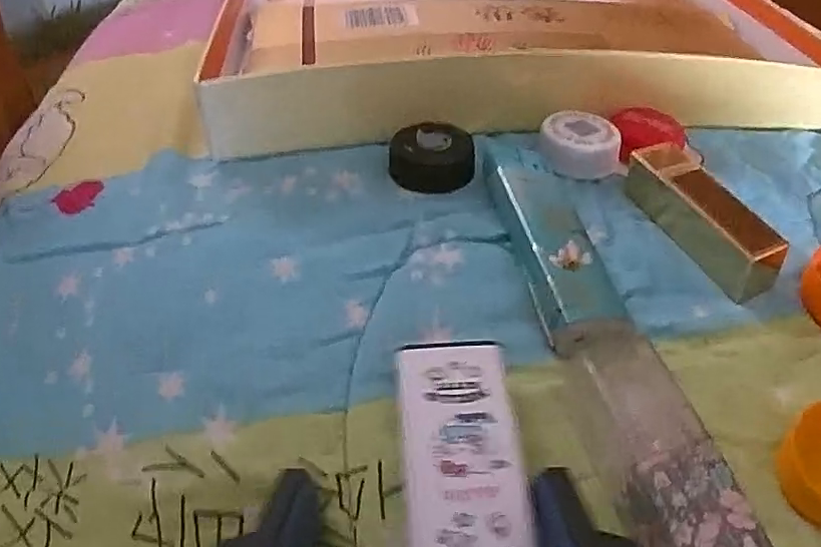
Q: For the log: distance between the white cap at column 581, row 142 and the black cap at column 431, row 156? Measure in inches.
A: Close to 2.1in.
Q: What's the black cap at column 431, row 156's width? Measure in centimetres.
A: Maybe 2.9cm.
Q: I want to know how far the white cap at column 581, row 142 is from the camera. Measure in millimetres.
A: About 201mm from the camera.
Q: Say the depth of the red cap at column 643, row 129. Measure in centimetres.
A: I'd estimate 21.1cm.
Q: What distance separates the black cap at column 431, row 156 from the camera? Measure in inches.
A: Estimated at 7.8in.
